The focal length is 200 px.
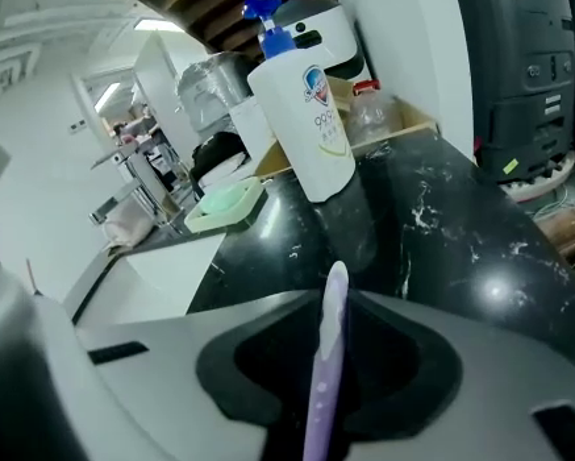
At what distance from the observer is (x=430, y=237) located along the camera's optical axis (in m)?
0.12

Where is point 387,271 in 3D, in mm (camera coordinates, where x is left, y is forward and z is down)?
(-64, 120, 29)

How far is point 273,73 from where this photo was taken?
0.14 metres

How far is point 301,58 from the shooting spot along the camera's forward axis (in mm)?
131

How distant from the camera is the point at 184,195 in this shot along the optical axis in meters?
2.92

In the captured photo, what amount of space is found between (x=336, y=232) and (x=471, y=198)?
119mm

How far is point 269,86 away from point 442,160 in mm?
190

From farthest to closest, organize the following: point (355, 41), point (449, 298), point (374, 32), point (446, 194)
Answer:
point (355, 41) → point (374, 32) → point (446, 194) → point (449, 298)

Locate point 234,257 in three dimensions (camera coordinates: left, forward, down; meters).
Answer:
(0.057, 0.220, 0.029)

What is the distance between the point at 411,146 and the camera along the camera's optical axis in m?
0.20

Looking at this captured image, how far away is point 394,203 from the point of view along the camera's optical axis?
0.16 m

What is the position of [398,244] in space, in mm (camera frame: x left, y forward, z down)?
(-78, 129, 12)

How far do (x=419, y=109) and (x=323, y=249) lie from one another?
599mm

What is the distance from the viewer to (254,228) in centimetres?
24.0

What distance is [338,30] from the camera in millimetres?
680

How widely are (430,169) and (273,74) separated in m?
0.18

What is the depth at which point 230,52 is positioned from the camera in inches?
41.83

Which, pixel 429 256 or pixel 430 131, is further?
pixel 430 131

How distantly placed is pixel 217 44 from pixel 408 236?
2.61 metres

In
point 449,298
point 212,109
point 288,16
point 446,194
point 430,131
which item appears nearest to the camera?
point 449,298

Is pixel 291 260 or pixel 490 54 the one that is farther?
pixel 490 54

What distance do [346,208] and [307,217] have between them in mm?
42

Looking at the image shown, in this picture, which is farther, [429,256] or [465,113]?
[465,113]
